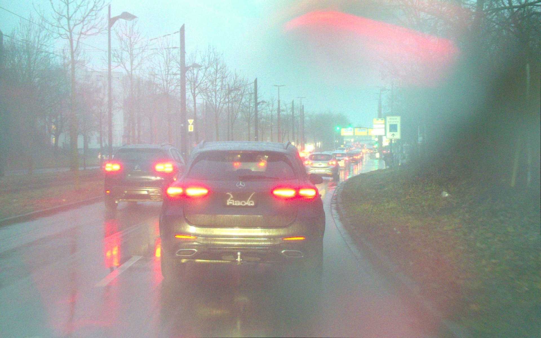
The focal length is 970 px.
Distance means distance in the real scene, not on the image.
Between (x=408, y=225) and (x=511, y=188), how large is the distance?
111 inches

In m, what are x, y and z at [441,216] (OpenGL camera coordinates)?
(3.10, -0.91, -17.26)

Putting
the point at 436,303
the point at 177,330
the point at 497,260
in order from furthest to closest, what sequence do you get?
the point at 497,260 → the point at 177,330 → the point at 436,303

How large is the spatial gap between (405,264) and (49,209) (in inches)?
483

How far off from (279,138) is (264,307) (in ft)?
5.72

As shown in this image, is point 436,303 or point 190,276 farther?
point 190,276

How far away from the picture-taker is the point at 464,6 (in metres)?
24.4

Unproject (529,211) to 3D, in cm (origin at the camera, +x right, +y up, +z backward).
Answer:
(381, -66, -1411)

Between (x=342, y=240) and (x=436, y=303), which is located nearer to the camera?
(x=436, y=303)

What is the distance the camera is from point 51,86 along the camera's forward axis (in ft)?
198

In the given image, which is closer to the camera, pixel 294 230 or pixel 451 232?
pixel 294 230

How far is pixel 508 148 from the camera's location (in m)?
26.1

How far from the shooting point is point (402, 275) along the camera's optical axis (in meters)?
10.3

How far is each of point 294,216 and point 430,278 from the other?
1641 millimetres

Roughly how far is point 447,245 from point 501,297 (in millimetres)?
4564

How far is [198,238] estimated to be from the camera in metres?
10.00

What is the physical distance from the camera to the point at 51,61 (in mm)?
61203

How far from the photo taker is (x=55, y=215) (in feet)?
69.9

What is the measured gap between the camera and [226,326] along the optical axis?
9845mm

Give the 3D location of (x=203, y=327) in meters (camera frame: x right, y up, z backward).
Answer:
(-0.67, -1.66, -9.93)

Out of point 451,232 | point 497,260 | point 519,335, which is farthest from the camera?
point 451,232

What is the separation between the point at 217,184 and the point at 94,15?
20.8m

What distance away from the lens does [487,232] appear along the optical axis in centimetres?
1396
